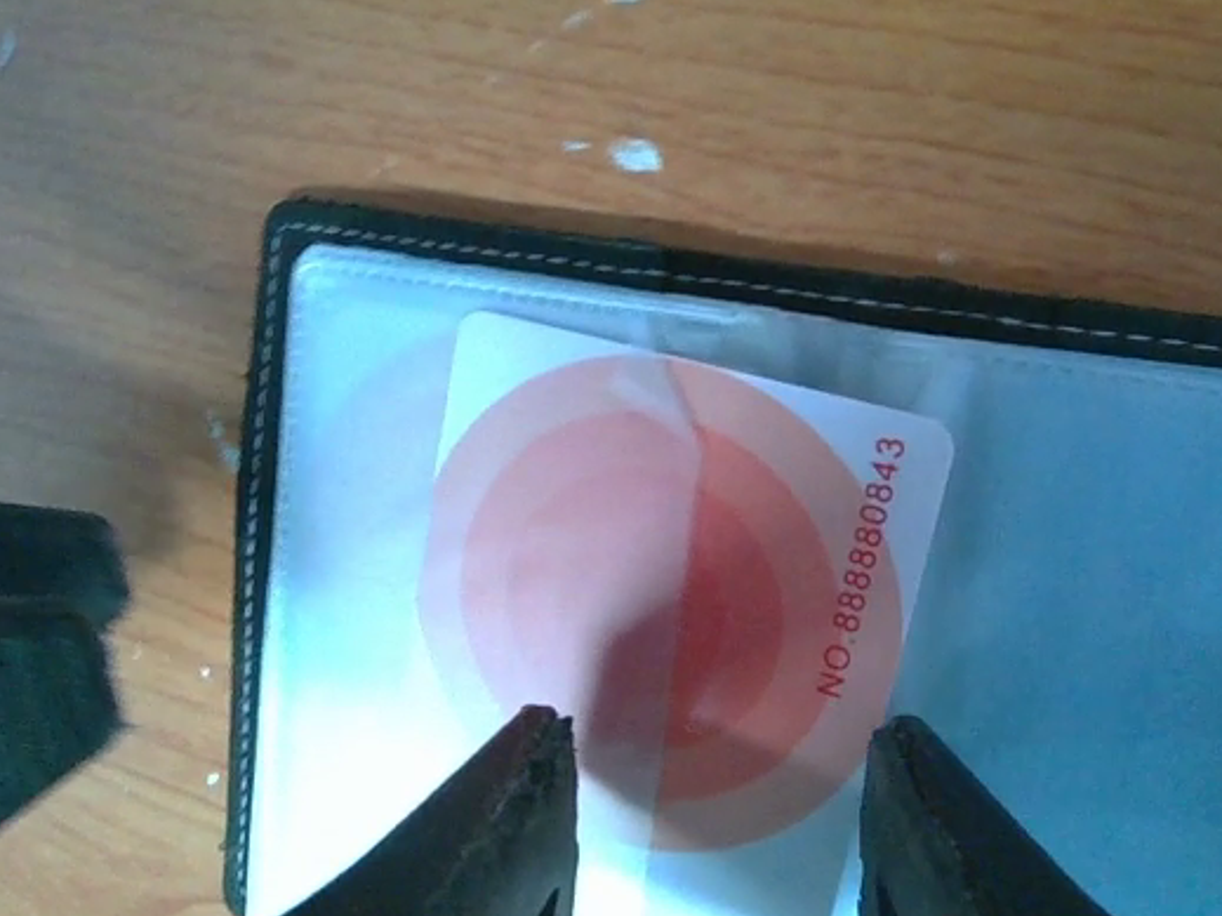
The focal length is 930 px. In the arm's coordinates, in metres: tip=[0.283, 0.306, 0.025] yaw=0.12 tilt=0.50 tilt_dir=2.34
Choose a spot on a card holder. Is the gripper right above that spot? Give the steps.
Card holder: at (1190, 644)
Where the gripper would land: (753, 720)
Error right in the image: about 0.045 m
Error up in the image: about 0.012 m
Image right, in the arm's axes = (cos(yaw), sin(yaw)) = (cos(0.12), sin(0.12)) = (0.993, 0.120)
Image up, in the arm's axes = (-sin(yaw), cos(yaw)) = (-0.120, 0.993)
Move = error right * image right + error up * image up = 0.045 * (0.993, 0.120) + 0.012 * (-0.120, 0.993) = (0.043, 0.017) m
Target = tip + move = (0.283, 0.306) + (0.043, 0.017) = (0.326, 0.323) m
Distance to move = sqrt(0.043^2 + 0.017^2) = 0.046 m
Lined up (within 0.02 m)? 0.046 >= 0.02, so no
